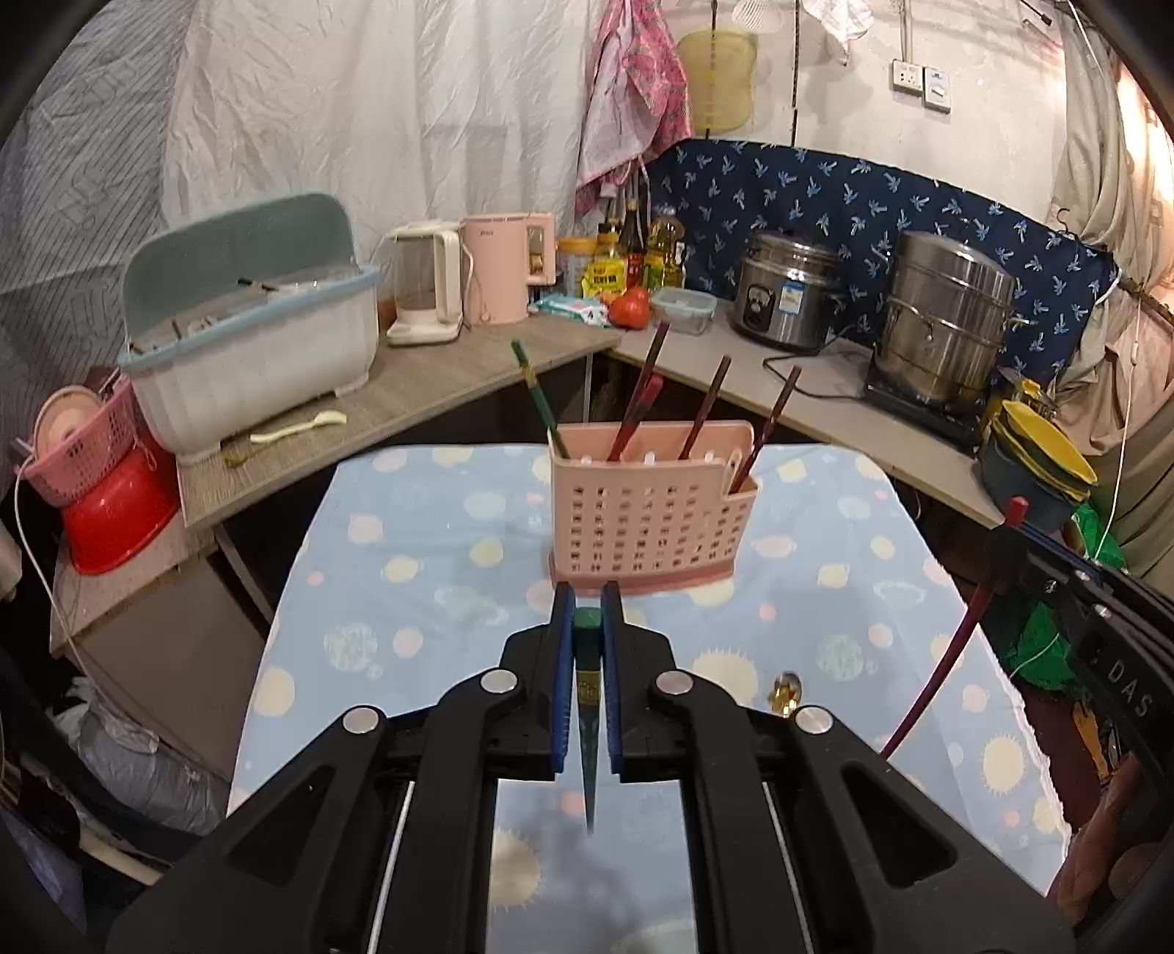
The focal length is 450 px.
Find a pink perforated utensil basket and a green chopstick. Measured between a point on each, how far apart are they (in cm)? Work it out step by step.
Pink perforated utensil basket: pixel (650, 521), depth ≈ 37.3 cm
Green chopstick: pixel (519, 352), depth ≈ 33.3 cm
Difference in the image plane ≈ 16.7 cm
Depth difference = 37.3 - 33.3 = 4.0 cm
Total distance = sqrt(difference in the image plane^2 + depth difference^2) = sqrt(16.7^2 + 4.0^2) = 17.2 cm
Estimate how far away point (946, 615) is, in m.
0.37
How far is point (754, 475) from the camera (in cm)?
56.5
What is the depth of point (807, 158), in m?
0.88
